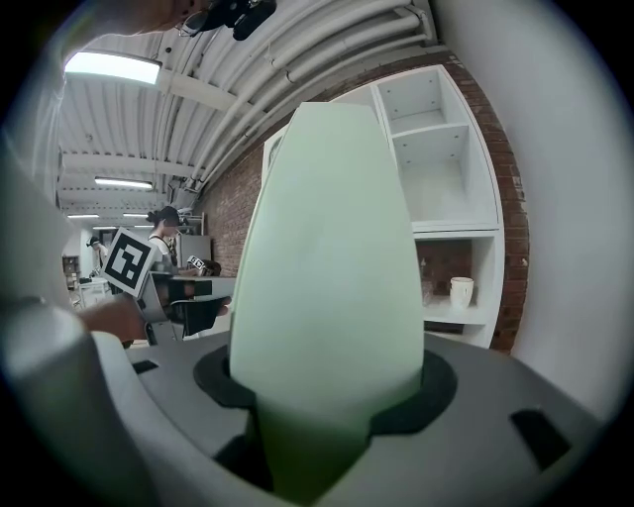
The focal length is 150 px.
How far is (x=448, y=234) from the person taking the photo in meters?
0.34

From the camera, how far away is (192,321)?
0.536 ft

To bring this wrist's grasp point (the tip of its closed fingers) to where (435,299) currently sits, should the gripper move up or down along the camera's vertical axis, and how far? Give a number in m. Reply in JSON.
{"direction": "down", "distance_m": 0.125}

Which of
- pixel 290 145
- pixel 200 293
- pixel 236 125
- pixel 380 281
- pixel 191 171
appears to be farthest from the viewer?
pixel 191 171

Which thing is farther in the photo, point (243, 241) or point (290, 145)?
point (243, 241)

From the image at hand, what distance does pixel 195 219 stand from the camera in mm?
2428

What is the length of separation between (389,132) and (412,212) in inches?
13.29

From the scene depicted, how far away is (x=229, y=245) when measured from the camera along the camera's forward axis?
184.4 cm

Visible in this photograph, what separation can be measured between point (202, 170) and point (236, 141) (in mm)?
1036

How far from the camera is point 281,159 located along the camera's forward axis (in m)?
0.08

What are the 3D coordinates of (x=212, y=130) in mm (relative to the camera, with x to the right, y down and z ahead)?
(-1463, -1660, 1422)

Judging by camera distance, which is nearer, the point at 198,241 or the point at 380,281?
the point at 380,281

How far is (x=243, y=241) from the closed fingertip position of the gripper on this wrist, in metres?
1.74

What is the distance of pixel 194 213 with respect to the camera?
3349 millimetres

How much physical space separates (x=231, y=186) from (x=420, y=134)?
7.230 ft

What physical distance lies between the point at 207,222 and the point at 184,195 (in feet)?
3.88

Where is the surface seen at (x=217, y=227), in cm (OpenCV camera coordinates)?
(-167.1, -41.4, 213.3)

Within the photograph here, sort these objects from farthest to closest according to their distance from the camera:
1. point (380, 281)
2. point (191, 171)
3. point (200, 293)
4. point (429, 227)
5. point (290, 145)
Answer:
point (191, 171) > point (429, 227) > point (200, 293) > point (290, 145) > point (380, 281)

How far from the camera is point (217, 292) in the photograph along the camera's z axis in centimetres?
17.4

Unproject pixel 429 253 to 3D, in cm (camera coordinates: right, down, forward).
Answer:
(50.6, 0.1, 61.0)

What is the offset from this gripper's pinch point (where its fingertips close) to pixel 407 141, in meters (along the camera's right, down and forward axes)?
(0.304, -0.436, 0.294)

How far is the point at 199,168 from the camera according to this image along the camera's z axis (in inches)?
68.38

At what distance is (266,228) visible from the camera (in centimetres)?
6.5

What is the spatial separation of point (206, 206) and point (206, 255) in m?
1.18

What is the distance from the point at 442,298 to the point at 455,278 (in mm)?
113

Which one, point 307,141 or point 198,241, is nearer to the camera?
point 307,141

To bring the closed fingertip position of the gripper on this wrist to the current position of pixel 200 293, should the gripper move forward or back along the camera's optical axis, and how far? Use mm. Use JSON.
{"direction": "forward", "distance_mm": 49}
